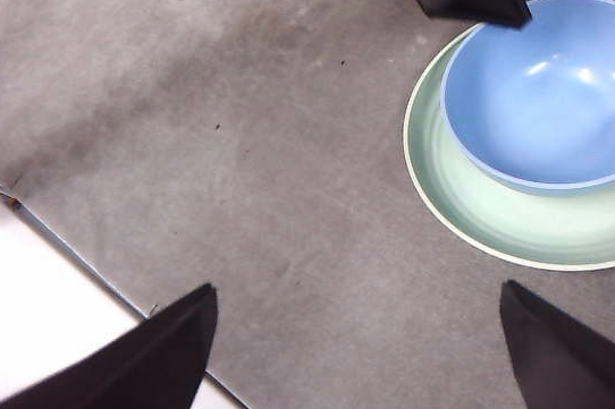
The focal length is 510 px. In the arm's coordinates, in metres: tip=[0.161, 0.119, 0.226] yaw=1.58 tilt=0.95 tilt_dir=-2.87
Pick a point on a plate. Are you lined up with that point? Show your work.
Plate: pixel (554, 229)
Going straight down, the gripper lands at: (477, 405)
Error right in the image ≈ 0.059 m
Error up in the image ≈ 0.099 m
Image right, in the arm's axes = (cos(yaw), sin(yaw)) = (cos(1.58), sin(1.58)) = (-0.009, 1.000)
Image up, in the arm's axes = (-sin(yaw), cos(yaw)) = (-1.000, -0.009)
Move = error right · image right + error up · image up = 0.059 · (-0.009, 1.000) + 0.099 · (-1.000, -0.009) = (-0.100, 0.058) m
New position = tip + move = (0.161, 0.119) + (-0.100, 0.058) = (0.061, 0.177) m
Length of the move = √((-0.100)² + 0.058²) = 0.116 m
Lined up (within 0.02 m)? 0.116 ≥ 0.02, so no
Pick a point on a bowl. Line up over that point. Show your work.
Bowl: pixel (565, 87)
Going straight down, the gripper lands at: (477, 405)
Error right in the image ≈ 0.085 m
Error up in the image ≈ 0.204 m
Image right, in the arm's axes = (cos(yaw), sin(yaw)) = (cos(1.58), sin(1.58)) = (-0.009, 1.000)
Image up, in the arm's axes = (-sin(yaw), cos(yaw)) = (-1.000, -0.009)
Move = error right · image right + error up · image up = 0.085 · (-0.009, 1.000) + 0.204 · (-1.000, -0.009) = (-0.205, 0.083) m
New position = tip + move = (0.161, 0.119) + (-0.205, 0.083) = (-0.044, 0.202) m
Length of the move = √((-0.205)² + 0.083²) = 0.221 m
Already lined up (within 0.02 m)? 0.221 ≥ 0.02, so no
